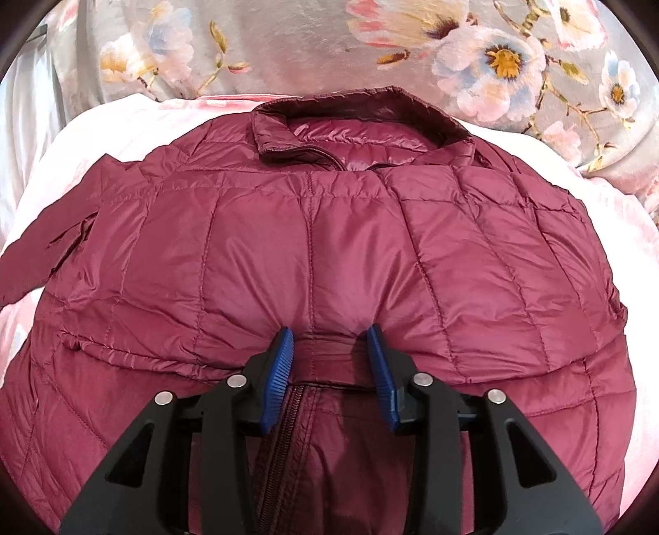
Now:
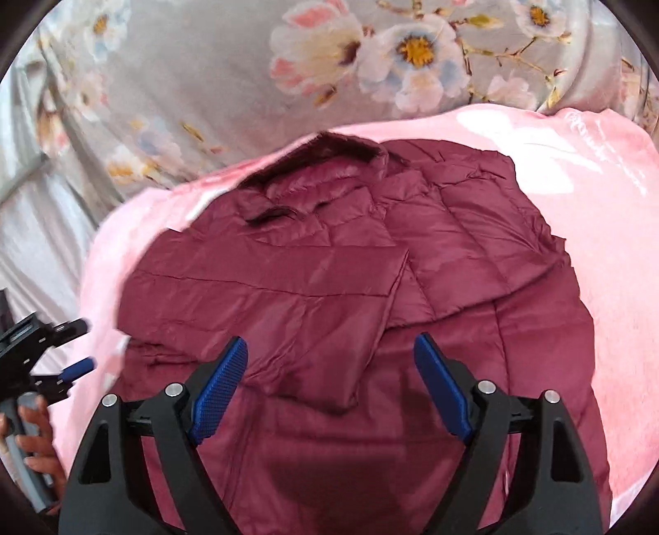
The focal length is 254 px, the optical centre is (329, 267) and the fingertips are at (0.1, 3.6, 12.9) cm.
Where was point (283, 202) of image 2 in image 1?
[320, 147]
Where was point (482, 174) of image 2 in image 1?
[573, 212]
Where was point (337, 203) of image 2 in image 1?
[413, 173]
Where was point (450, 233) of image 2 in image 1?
[551, 265]
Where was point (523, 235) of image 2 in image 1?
[602, 294]
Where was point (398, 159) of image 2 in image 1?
[477, 155]
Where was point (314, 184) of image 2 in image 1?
[362, 141]
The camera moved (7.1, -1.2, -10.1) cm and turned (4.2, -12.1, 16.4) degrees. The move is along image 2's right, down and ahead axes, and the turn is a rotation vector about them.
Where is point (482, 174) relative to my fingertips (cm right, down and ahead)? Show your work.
Match in image 1: (573, 212)
Lens distortion: too large to triangulate
Depth by eye ≈ 20.8 cm
Right of the camera ≈ 15.3 cm
Down from the camera ≈ -9.3 cm
From the fingertips = (right, down, depth) - fingertips = (15.3, -9.3, 20.8) - (0.1, 3.6, 12.9) = (15.2, -12.9, 7.9) cm
Is that point where the fingertips would close? no
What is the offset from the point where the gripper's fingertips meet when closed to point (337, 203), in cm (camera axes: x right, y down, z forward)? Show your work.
Match in image 1: (413, 173)
Lens distortion: small
Without the rotation = (413, 173) rotated by (-4.2, 12.1, -16.4) degrees = (443, 158)
Parallax in x = 443 - 337 = 106 px
Pixels from centre = 443 - 329 = 114 px
Depth = (focal length * move right - pixels from centre * move ahead) / parallax = (254 * 7.1 - 114 * (-10.1)) / 106 = (1803.4 - (-1151.4)) / 106 = 2954.8 / 106 = 27.9 cm
Right of the camera ≈ 1.0 cm
Down from the camera ≈ -7.2 cm
From the fingertips = (right, down, depth) - fingertips = (1.0, -7.2, 27.9) - (0.1, 3.6, 12.9) = (0.9, -10.8, 15.0) cm
Is that point where the fingertips would close? no
